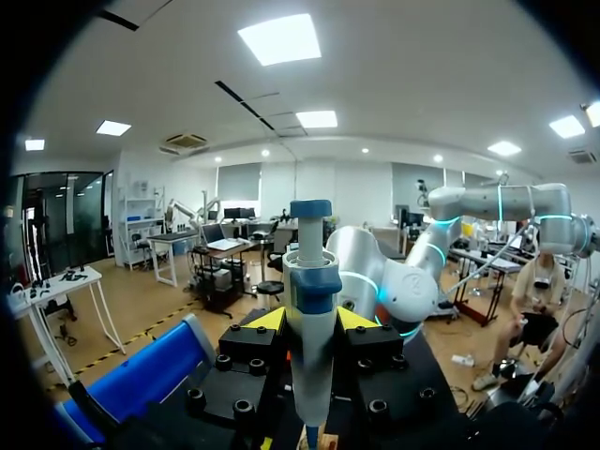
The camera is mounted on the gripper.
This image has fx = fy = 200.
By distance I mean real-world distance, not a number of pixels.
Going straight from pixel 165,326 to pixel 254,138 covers 3.70m.
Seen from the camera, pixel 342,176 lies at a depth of 5.15m.
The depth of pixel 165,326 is 1.51m.
